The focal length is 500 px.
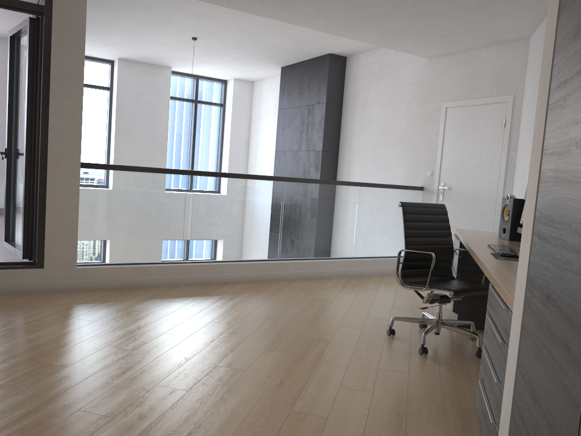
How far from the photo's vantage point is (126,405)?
92.8 inches

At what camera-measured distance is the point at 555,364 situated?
1.21 meters

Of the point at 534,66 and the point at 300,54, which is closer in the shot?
the point at 534,66

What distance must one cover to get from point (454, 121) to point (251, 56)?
148 inches

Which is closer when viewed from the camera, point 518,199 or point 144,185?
point 518,199

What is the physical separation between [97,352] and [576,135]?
8.95 feet

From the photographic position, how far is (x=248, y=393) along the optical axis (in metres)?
2.58

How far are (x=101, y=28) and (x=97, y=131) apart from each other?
2793mm

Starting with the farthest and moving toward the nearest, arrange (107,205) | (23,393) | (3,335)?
(107,205) > (3,335) > (23,393)

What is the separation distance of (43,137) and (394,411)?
11.1 feet

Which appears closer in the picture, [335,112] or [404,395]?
[404,395]

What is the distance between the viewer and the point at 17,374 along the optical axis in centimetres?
260

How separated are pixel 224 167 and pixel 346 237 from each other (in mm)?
5387

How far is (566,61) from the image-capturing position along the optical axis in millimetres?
1369

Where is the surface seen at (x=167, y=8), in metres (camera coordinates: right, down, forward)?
(-1.49, -2.52, 6.06)

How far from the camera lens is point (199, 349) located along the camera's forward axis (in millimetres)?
3150

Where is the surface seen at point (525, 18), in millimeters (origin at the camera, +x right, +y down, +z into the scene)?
(2140, -1815, 4579)

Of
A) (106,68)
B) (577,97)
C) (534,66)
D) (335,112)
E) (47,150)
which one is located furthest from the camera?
(106,68)

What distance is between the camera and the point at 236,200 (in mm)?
5080

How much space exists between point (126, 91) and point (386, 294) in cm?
661

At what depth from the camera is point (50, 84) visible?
4039mm

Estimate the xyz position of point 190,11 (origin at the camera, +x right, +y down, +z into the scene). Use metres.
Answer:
(-1.21, -2.50, 6.08)

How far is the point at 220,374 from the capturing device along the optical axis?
9.13ft
